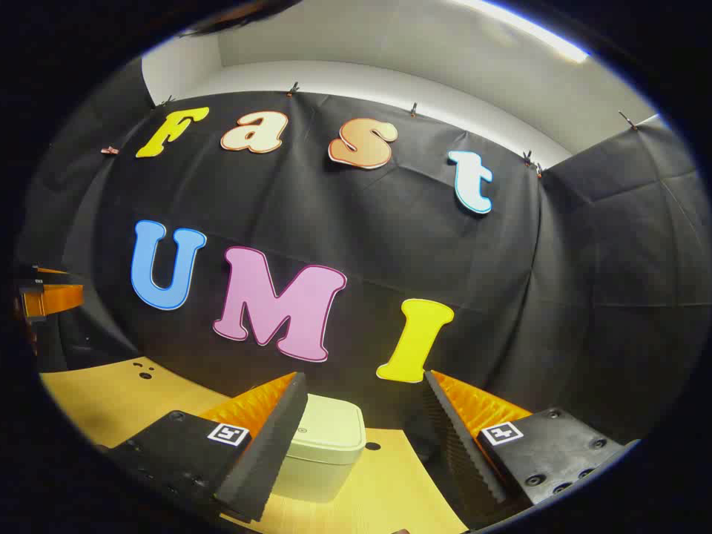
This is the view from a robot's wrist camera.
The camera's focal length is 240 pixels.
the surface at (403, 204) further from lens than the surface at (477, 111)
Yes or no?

no

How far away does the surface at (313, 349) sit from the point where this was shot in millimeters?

601 mm

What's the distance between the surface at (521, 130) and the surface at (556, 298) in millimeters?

1255 mm

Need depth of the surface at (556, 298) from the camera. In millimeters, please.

626 mm

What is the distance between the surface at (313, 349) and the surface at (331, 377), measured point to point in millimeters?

111 mm

